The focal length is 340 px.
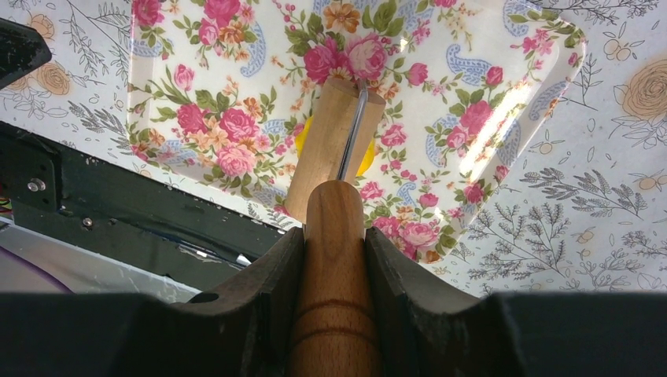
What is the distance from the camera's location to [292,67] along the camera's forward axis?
0.253 meters

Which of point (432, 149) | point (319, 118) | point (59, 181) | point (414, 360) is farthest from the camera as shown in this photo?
point (59, 181)

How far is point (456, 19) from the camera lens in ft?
0.741

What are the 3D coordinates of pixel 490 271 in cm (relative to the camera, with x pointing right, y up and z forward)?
(15.0, -7.7, 33.0)

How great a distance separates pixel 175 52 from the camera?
25.8 centimetres

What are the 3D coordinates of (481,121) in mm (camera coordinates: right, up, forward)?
(110, 54, 257)

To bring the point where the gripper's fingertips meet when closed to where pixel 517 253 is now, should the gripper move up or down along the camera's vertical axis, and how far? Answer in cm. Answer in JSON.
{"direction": "down", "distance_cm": 3.9}

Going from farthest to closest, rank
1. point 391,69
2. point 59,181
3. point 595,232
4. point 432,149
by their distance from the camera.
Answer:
point 59,181, point 595,232, point 432,149, point 391,69

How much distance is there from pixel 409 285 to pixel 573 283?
0.329m

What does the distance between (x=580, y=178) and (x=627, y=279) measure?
12.7cm

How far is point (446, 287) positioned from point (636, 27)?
10.07 inches

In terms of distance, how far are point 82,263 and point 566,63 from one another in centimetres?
49.8

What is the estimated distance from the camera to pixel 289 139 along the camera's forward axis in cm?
28.1

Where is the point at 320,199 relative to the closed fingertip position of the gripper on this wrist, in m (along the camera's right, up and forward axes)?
(-0.007, 0.015, 0.013)

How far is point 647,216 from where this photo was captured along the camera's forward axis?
0.284m

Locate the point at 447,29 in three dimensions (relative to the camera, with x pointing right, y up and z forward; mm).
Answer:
(75, 111, 229)

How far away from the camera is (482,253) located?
0.321 m

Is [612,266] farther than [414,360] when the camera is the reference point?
Yes

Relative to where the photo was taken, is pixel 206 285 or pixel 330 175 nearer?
pixel 330 175

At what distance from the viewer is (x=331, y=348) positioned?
0.090 m

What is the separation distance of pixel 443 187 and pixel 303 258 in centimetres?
19.0

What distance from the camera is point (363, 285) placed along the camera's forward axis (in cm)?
11.3

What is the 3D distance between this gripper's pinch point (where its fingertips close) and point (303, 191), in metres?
0.080

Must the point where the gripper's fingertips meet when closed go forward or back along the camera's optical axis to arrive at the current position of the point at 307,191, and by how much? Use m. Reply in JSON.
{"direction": "forward", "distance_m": 0.073}

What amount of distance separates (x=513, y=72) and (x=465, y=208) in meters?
0.112

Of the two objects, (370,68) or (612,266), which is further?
(612,266)

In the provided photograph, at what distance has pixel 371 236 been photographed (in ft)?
0.414
